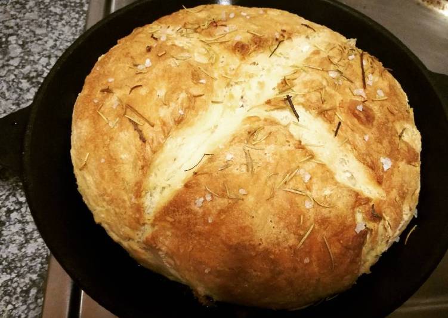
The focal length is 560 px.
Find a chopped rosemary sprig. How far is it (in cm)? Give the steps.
Position in the image: (198, 161)
Endpoints: (184, 170), (213, 153)
Span in pixels = √((213 − 184)² + (170 − 153)²) = 34 px
True span ≈ 2.1 cm
Distance from the camera = focal length × true span / span in pixels = 560 × 2.1 / 34 = 34.6 cm
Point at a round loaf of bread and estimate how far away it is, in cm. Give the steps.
Position in the image: (247, 153)
Endpoints: (76, 107), (417, 198)
Span in pixels = √((417 − 76)² + (198 − 107)²) = 353 px
True span ≈ 21.9 cm
Distance from the camera = focal length × true span / span in pixels = 560 × 21.9 / 353 = 34.7 cm
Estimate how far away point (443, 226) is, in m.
0.36
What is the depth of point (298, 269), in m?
0.33
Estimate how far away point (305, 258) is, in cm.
32.6
